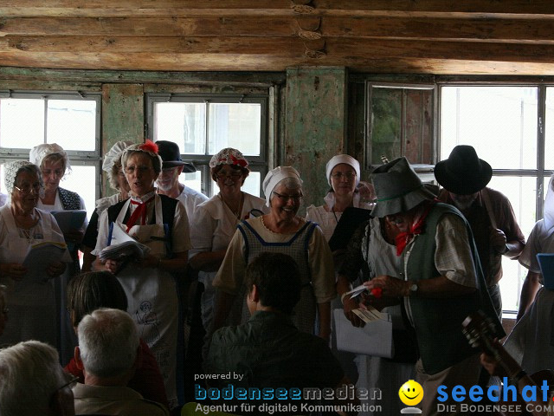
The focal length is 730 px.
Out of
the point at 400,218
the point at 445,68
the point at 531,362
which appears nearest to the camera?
the point at 400,218

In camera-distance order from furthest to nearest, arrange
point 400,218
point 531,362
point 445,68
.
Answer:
1. point 445,68
2. point 531,362
3. point 400,218

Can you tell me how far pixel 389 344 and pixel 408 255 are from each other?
0.52m

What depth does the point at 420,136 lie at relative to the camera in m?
6.47

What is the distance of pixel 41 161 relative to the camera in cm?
480

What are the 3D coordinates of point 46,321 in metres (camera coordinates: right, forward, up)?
(-1.34, 4.26, -0.66)

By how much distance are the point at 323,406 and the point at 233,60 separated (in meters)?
3.88

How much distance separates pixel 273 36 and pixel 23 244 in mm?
2473

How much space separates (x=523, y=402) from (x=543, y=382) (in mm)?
141

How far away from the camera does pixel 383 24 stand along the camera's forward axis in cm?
530

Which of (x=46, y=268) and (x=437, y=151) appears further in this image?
(x=437, y=151)

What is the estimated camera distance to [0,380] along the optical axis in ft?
6.09

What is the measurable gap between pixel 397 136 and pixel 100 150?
106 inches

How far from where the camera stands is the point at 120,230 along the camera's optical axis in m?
3.73

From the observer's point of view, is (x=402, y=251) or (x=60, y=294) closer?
(x=402, y=251)

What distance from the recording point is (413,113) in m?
6.44

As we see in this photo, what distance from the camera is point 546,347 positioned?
4.13 m

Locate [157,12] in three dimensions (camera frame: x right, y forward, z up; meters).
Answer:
(-0.84, 5.15, 1.38)

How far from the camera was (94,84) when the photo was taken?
6667mm

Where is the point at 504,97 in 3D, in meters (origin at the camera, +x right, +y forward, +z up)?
(2.04, 6.51, 0.99)

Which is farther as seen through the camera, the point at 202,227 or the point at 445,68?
the point at 445,68

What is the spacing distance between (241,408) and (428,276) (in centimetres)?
102

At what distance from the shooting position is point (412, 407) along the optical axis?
3426mm
